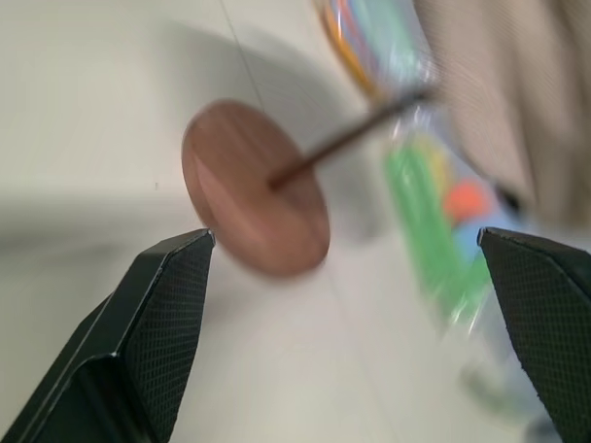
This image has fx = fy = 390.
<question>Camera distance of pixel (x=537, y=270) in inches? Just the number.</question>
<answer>3.1</answer>
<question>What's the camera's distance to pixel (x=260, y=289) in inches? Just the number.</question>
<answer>9.6</answer>
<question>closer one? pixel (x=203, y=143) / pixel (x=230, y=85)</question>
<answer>pixel (x=203, y=143)</answer>
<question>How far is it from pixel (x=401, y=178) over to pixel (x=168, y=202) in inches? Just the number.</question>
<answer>13.5</answer>
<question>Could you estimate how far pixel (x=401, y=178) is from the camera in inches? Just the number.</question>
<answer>19.1</answer>
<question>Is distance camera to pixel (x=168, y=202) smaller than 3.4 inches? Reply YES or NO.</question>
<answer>NO.</answer>
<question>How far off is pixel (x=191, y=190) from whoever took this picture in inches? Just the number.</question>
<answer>9.1</answer>
